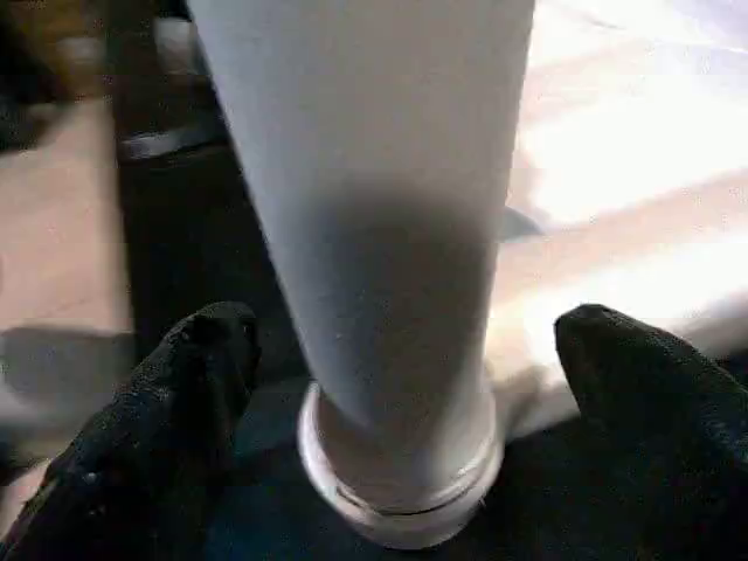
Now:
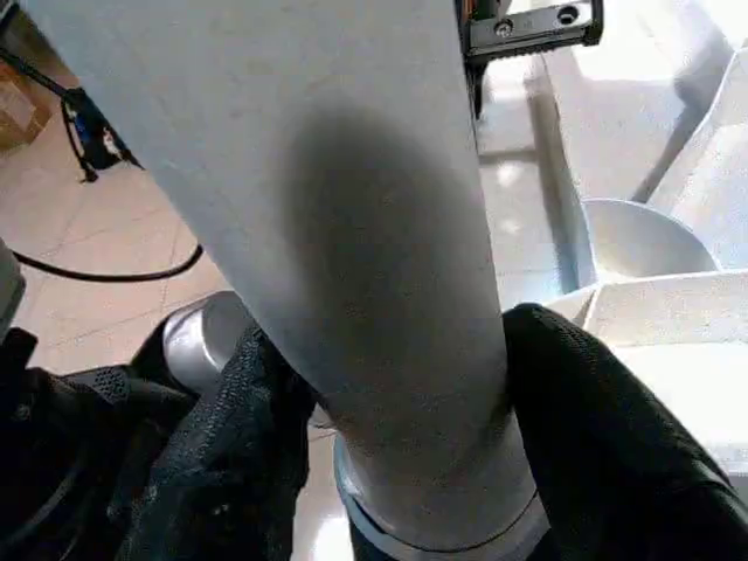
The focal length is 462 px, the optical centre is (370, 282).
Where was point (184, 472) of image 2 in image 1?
on the gripper
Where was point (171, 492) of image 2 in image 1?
on the gripper
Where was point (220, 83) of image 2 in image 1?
out of view
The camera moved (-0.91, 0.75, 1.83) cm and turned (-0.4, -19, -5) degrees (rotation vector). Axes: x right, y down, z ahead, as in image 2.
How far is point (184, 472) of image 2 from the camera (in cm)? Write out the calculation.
In image 1: it moves with the camera, so can't triangulate
Depth by eye: about 6.3 cm
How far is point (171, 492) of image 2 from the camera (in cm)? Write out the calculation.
In image 1: it moves with the camera, so can't triangulate
Depth by eye: about 6.2 cm
